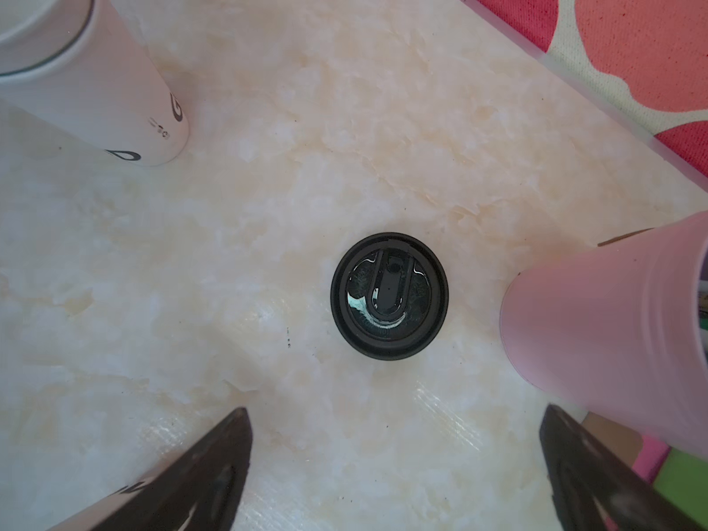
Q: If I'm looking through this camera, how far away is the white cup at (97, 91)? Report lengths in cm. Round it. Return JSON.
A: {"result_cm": 17}
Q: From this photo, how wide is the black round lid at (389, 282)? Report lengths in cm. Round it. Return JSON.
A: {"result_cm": 9}
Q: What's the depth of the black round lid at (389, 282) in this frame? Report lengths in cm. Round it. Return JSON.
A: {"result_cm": 22}
